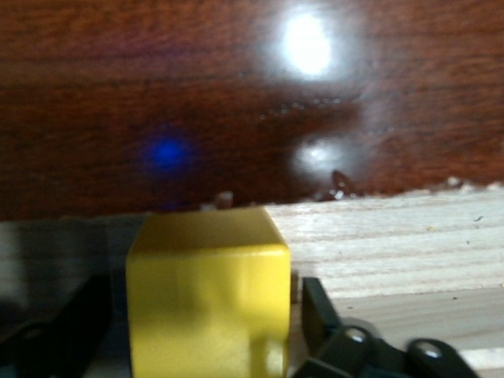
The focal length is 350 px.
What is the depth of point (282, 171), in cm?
6.2
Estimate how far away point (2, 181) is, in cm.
5.8
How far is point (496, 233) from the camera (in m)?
0.164
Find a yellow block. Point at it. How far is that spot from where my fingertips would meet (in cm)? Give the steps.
Where the fingertips would meet: at (209, 289), depth ≈ 16.4 cm
Yellow block: at (208, 273), depth ≈ 9.9 cm
Forward = object depth − fingertip depth = 9.9 − 16.4 = -6.5 cm
Right of the fingertips ≈ 0.4 cm
Down from the fingertips ≈ -2.8 cm
Total distance = √(forward² + right² + down²) = √((-6.5)² + 0.4² + (-2.8)²) = 7.1 cm
